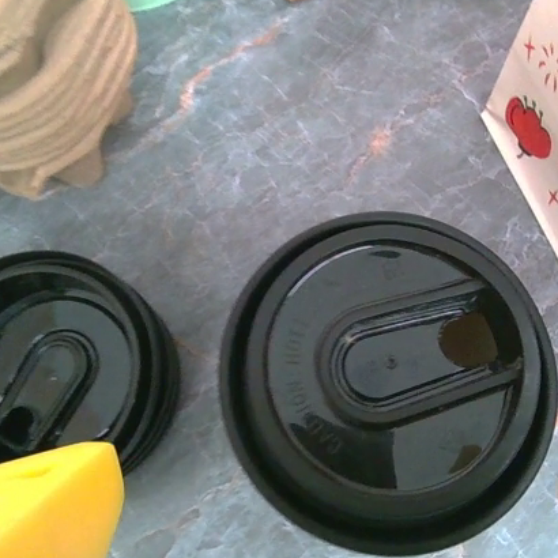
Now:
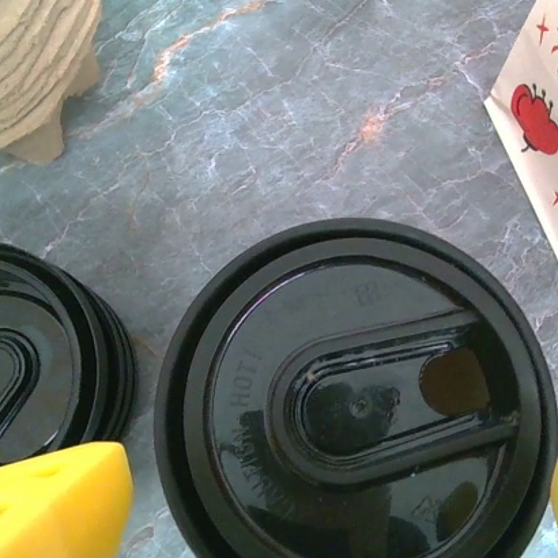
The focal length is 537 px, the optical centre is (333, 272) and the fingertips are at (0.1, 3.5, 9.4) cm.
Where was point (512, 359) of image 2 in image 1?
[515, 317]
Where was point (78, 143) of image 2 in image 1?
[114, 167]
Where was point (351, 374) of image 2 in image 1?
[382, 336]
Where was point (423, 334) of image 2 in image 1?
[441, 300]
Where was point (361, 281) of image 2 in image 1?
[386, 259]
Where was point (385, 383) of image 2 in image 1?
[410, 343]
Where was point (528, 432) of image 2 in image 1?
[531, 378]
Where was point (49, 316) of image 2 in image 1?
[105, 316]
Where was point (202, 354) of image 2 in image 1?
[259, 324]
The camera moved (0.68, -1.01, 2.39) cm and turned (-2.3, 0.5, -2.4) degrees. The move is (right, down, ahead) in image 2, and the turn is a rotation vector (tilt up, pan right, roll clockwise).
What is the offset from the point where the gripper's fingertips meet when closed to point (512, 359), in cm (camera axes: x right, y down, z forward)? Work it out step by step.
Match in image 1: (515, 317)
Lens distortion: small
Corrected for the turn = (515, 317) rotated by (2.3, -0.5, 2.4) degrees = (508, 303)
Disparity in y = 303 - 359 = -56 px
Pixels from centre = 303 - 272 = 31 px
Depth = (focal length * move down - pixels from centre * move ahead) / disparity = (537 * (-1.01) - 31 * 2.39) / (-56) = (-542.37 - 74.09) / (-56) = -616.46 / (-56) = 11.0 cm
Right of the camera = (x - centre x) * depth / focal length = (512 - 333) * 11.0 / 537 = 3.7 cm
Down from the camera = (y - centre y) * depth / focal length = (359 - 272) * 11.0 / 537 = 1.8 cm
From the fingertips = (right, down, depth) - fingertips = (3.7, 1.8, 11.0) - (0.1, 3.5, 9.4) = (3.6, -1.7, 1.6) cm
Would closing now pinch that exact spot? no
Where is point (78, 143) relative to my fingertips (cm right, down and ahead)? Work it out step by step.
Match in image 1: (114, 167)
Lens distortion: small
Corrected for the turn = (114, 167) rotated by (2.3, -0.5, 2.4) degrees = (112, 135)
Disparity in x = 112 - 78 = 34 px
Pixels from centre = 112 - 333 = -221 px
Depth = (focal length * move right - pixels from centre * move ahead) / disparity = (537 * 0.68 - (-221) * 2.39) / 34 = (365.16 - (-528.19)) / 34 = 893.35 / 34 = 26.3 cm
Right of the camera = (x - centre x) * depth / focal length = (78 - 333) * 26.3 / 537 = -12.5 cm
Down from the camera = (y - centre y) * depth / focal length = (143 - 272) * 26.3 / 537 = -6.3 cm
From the fingertips = (right, down, depth) - fingertips = (-12.5, -6.3, 26.3) - (0.1, 3.5, 9.4) = (-12.6, -9.8, 16.9) cm
Would closing now pinch that exact spot? no
